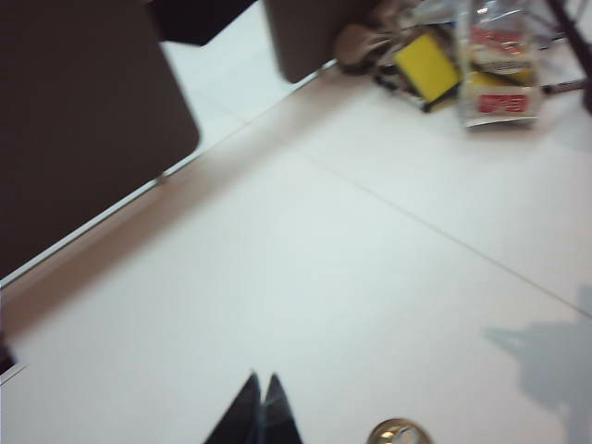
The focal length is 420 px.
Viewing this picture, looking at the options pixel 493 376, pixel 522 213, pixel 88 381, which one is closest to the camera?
pixel 493 376

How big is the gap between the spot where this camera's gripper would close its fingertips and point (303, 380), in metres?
0.406

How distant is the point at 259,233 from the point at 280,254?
5.5 cm

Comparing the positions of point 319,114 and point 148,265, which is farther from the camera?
point 319,114

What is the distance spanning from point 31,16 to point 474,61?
611 millimetres

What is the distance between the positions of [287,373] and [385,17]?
68.1 cm

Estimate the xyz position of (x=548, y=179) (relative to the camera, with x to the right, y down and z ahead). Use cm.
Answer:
(35.4, -6.3, 61.1)

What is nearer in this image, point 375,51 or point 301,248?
point 301,248

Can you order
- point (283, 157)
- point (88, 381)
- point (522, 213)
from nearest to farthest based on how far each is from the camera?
point (88, 381) → point (522, 213) → point (283, 157)

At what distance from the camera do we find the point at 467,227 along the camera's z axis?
1.899ft

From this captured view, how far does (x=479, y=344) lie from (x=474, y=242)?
0.144m

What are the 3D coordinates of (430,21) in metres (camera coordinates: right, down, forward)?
(0.225, -0.358, 0.750)

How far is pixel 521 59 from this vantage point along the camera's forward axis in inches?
26.11

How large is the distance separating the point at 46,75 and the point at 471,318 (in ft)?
1.929

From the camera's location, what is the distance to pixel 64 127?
561 millimetres

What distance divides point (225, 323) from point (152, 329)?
9.7 cm

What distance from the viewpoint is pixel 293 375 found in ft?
1.579

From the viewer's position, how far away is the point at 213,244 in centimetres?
62.7

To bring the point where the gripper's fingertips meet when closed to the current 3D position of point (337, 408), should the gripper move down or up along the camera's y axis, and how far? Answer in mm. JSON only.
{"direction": "down", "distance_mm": 161}

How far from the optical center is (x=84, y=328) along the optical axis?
56.4 cm

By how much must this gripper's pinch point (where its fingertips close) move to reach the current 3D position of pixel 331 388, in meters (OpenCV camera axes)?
(0.040, 0.145, 0.370)

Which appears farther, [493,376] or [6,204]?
[6,204]

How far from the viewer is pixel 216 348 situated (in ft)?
1.697

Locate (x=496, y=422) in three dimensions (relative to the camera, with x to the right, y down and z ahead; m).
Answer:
(0.192, 0.199, 0.421)

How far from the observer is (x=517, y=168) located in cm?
63.5

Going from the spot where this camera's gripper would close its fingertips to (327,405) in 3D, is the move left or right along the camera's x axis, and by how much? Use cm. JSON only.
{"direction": "right", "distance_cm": 3.5}

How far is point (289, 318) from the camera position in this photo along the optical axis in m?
0.528
